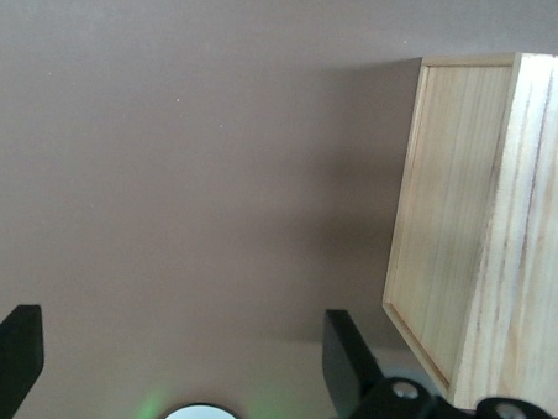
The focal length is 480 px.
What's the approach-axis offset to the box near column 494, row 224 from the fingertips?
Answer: 26.7 centimetres
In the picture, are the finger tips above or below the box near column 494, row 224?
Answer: Below
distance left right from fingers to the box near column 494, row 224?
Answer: Right 26.5 centimetres
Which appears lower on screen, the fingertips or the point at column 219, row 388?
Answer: The point at column 219, row 388
